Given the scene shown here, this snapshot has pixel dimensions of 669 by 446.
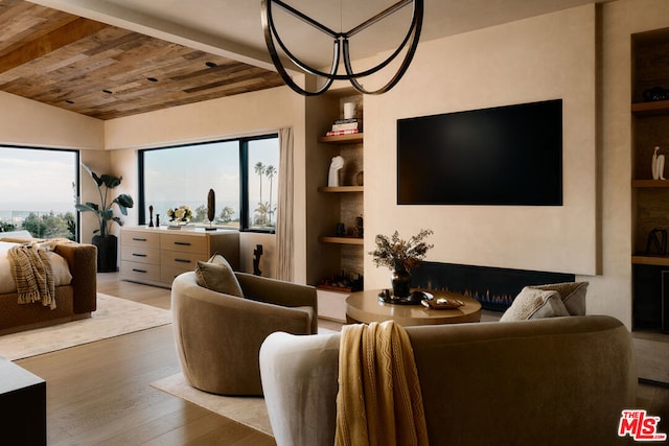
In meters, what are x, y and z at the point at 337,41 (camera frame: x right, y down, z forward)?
(0.01, -0.85, 2.18)

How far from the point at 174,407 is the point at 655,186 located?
11.1 feet

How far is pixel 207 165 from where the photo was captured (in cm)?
680

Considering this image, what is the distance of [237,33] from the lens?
13.1ft

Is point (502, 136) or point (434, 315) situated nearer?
point (434, 315)

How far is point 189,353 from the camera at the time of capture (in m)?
2.92

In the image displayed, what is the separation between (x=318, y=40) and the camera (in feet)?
13.5

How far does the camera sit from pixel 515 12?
3486 millimetres

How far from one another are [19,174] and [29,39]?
2956 mm

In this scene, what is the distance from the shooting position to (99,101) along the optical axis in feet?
22.7

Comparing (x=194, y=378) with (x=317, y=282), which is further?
(x=317, y=282)

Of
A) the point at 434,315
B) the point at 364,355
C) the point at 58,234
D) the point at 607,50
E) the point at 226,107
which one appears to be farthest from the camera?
the point at 58,234

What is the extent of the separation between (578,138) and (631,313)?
1297 millimetres

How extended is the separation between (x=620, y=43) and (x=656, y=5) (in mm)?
289

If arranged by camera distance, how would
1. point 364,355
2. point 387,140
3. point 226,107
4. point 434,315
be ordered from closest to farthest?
point 364,355 < point 434,315 < point 387,140 < point 226,107

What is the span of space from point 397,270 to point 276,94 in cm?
301

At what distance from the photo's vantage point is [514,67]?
365cm

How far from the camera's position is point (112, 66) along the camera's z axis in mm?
5477

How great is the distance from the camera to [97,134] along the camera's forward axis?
7.90 metres

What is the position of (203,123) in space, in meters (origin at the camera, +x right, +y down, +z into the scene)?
(-1.76, -1.33, 6.23)

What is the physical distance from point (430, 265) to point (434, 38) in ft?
6.58

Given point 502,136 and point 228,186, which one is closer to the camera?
point 502,136

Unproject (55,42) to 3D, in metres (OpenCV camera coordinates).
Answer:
(-2.97, -1.93, 4.96)
